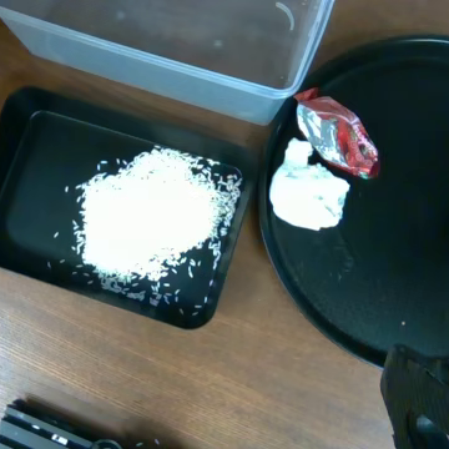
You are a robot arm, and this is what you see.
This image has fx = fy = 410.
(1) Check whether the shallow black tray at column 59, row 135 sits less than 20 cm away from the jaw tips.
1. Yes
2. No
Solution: 2. No
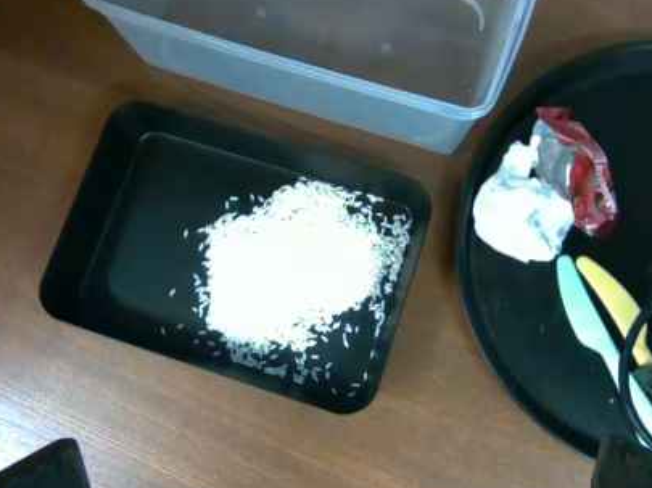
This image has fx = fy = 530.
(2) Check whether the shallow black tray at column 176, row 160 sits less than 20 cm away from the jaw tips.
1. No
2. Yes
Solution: 1. No
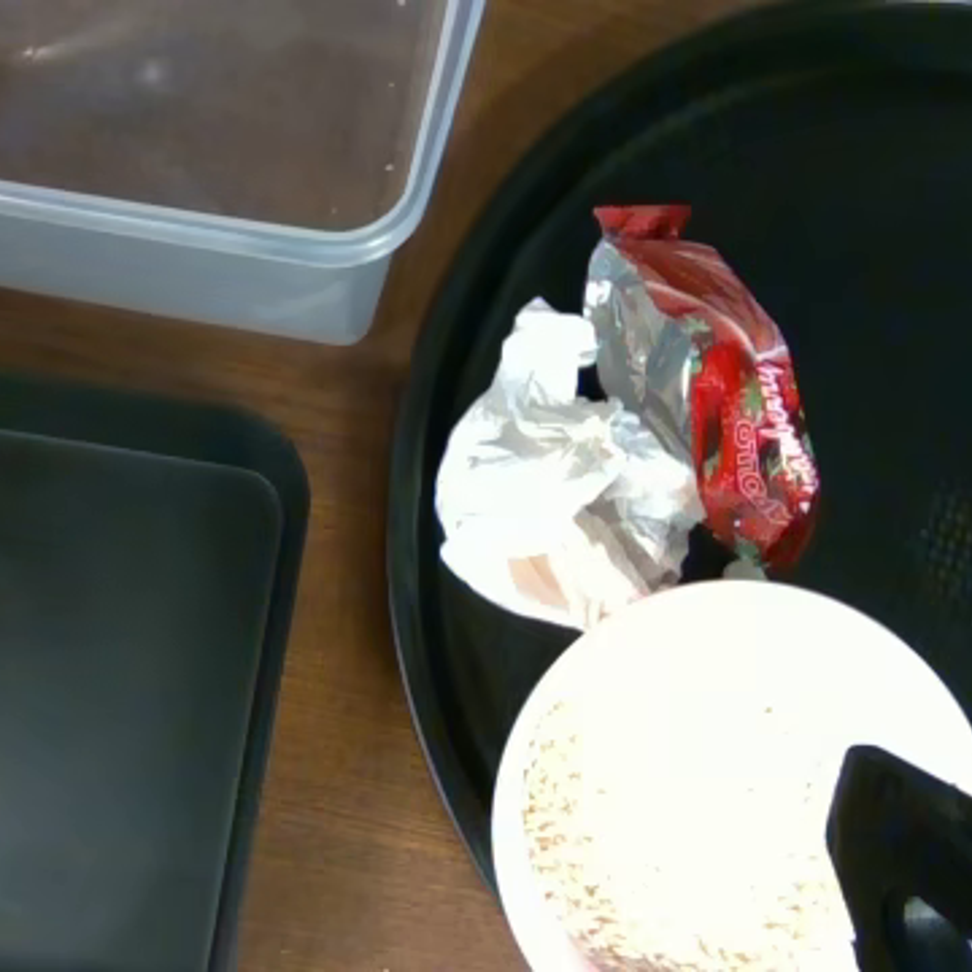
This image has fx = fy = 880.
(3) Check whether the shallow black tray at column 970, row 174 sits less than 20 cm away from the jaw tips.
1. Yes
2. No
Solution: 2. No
